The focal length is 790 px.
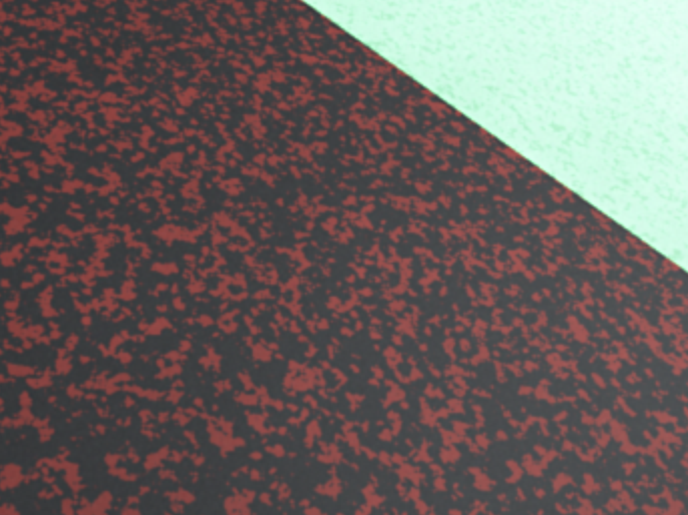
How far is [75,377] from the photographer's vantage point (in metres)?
0.188

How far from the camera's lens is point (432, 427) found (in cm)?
21.1

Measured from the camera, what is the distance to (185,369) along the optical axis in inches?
7.84

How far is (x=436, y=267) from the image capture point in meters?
0.255

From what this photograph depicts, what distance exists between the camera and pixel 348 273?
0.241 m

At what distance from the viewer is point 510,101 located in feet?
1.118

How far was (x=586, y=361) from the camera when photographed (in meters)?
0.246

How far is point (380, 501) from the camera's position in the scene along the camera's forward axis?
19.0 centimetres

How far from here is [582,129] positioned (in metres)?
0.343
